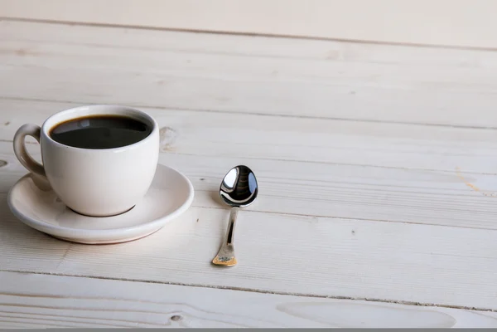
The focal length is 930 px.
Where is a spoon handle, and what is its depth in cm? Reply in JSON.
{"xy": [228, 243], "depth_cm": 72.5}
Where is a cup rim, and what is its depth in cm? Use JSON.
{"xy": [109, 112], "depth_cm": 75.0}
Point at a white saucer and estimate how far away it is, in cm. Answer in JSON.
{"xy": [107, 227], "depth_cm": 71.4}
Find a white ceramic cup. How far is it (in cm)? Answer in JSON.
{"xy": [94, 166], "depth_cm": 69.3}
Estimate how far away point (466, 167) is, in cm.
91.0
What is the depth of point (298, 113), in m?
1.06
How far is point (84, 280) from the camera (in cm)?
67.5
